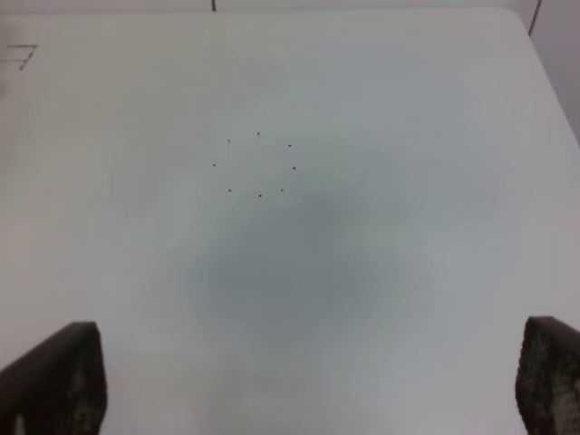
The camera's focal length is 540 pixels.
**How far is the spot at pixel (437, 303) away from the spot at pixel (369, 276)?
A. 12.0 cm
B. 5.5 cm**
B.

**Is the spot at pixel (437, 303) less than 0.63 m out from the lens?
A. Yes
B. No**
A.

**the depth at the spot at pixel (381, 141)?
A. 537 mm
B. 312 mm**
A.

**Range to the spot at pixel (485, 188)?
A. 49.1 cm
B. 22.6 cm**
A.

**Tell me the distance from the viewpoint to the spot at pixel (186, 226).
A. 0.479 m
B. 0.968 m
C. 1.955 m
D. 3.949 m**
A.

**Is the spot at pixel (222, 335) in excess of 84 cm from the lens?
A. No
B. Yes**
A.

